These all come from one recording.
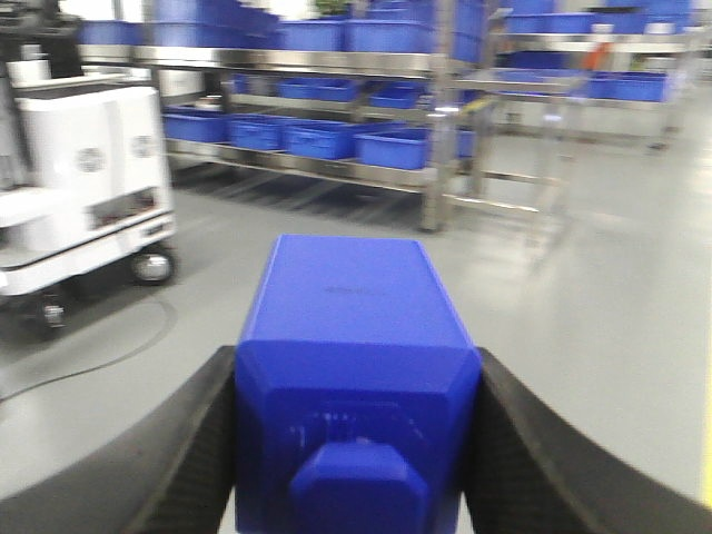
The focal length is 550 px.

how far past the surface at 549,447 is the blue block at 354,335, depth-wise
2.7 centimeters
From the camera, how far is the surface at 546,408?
10.6 centimeters
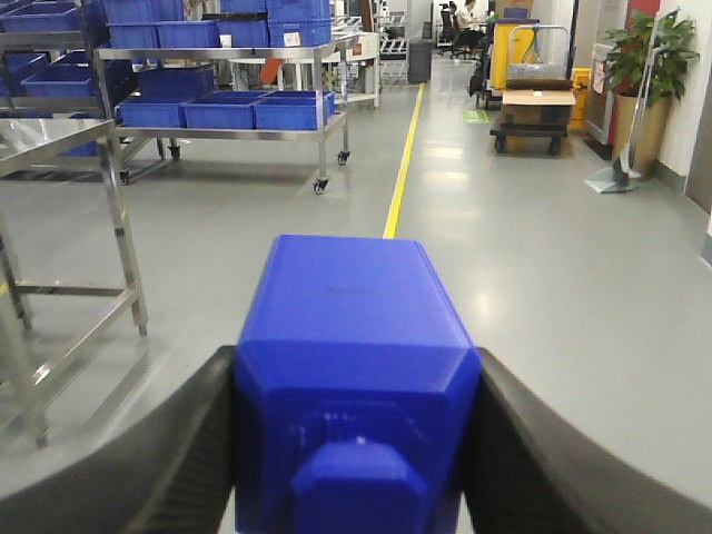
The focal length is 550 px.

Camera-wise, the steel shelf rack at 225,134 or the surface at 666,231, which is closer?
the surface at 666,231
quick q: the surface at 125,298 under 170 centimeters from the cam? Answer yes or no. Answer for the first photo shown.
no
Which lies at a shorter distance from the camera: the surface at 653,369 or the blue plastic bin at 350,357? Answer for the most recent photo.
the blue plastic bin at 350,357
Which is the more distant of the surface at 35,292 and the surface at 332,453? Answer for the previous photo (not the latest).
the surface at 35,292
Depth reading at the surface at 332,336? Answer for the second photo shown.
10.5 centimeters
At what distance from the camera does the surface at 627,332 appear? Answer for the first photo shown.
201.7 centimeters
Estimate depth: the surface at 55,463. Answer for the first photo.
147.2 centimeters
